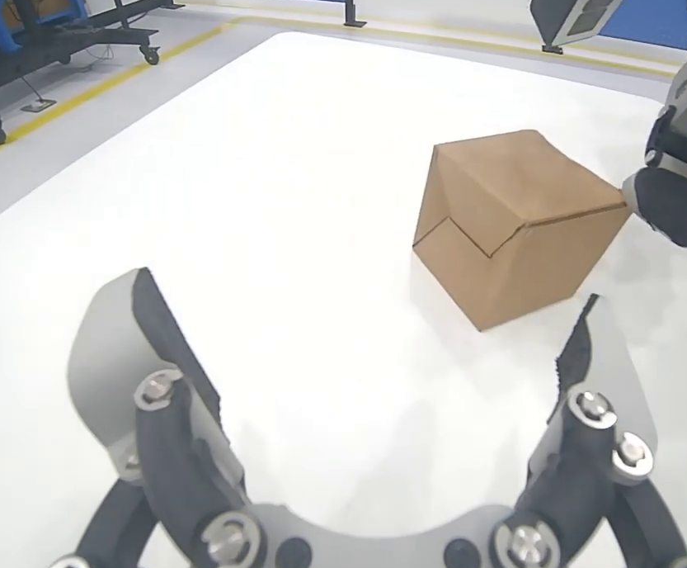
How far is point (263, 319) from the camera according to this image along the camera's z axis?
23.5 cm

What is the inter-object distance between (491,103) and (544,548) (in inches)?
20.08

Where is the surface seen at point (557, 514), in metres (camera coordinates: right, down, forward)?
(0.036, 0.040, 0.063)

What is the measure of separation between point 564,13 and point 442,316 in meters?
0.17

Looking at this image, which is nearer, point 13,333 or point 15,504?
point 15,504

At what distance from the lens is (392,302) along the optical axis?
24.6cm

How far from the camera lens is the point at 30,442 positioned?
0.18 m

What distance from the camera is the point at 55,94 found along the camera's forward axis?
201.0 centimetres

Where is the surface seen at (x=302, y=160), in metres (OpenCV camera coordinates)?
(-0.037, -0.111, 0.361)

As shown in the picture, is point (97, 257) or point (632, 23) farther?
point (632, 23)

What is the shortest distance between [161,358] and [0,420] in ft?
0.55

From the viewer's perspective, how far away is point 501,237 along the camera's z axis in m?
0.19

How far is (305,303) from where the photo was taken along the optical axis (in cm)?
24.4

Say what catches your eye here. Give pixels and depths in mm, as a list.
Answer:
- tabletop (209, 169): 346 mm
- carton (513, 225): 185 mm

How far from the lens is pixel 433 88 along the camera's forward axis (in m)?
0.49

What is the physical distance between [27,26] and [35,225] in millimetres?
2649

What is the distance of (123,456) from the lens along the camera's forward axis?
0.277ft

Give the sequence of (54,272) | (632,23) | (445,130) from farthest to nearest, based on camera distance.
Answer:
(632,23)
(445,130)
(54,272)
